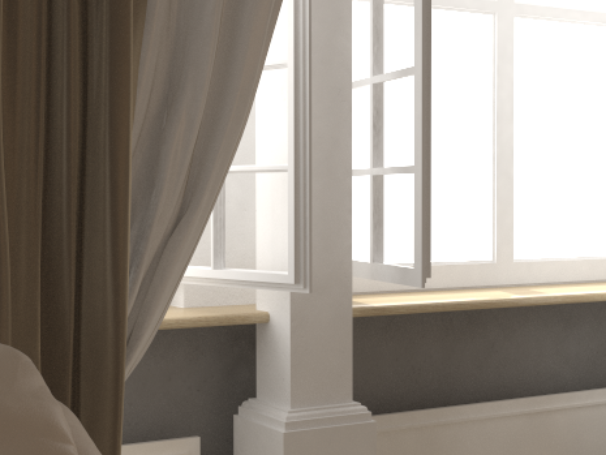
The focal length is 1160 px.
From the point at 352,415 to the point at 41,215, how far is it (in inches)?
46.8

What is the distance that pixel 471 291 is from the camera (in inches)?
156

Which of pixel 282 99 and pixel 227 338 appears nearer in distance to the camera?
pixel 282 99

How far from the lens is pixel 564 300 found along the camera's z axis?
3805 mm

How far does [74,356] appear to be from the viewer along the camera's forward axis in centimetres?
246

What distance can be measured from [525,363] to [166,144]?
1.95m

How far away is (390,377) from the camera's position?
3761mm

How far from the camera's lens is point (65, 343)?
2.42 m

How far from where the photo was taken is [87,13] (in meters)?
2.44

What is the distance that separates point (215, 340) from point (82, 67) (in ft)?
4.03

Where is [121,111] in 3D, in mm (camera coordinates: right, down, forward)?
(-375, -240, 2406)

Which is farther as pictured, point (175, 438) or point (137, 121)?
point (175, 438)

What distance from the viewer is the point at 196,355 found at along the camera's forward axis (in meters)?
3.42

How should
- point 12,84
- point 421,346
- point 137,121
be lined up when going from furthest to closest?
point 421,346, point 137,121, point 12,84

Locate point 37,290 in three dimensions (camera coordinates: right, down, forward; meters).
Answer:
(-0.55, 0.13, 2.41)

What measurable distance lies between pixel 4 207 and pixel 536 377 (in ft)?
7.70

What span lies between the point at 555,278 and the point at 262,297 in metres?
1.42

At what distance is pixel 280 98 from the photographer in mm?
3181

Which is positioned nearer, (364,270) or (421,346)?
(364,270)

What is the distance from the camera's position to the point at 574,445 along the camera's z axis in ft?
13.2

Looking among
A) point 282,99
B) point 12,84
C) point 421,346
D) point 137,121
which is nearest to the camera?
point 12,84

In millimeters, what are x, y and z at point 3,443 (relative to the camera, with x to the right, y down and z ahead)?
(-424, 307, 1648)

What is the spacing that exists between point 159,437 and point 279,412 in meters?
0.42
